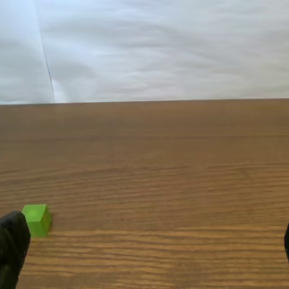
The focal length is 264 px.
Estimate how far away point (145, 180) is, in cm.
38.7
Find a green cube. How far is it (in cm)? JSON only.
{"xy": [37, 218], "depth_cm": 29.6}
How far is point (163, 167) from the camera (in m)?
0.41
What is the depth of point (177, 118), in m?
0.56
